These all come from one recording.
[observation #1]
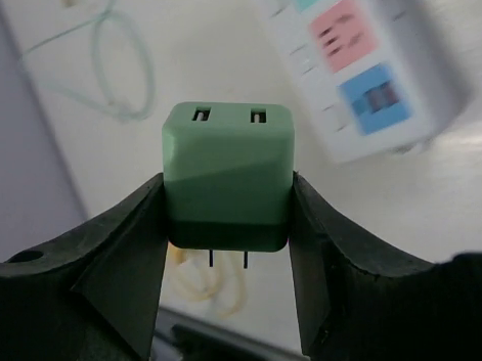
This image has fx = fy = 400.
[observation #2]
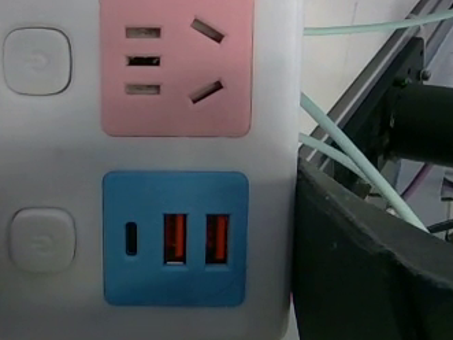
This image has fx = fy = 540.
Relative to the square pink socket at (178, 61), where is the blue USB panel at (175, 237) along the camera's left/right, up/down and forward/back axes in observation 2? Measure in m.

left 0.00 meters, then down 0.04 meters, then forward 0.01 meters

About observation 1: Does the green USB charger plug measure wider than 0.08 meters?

no

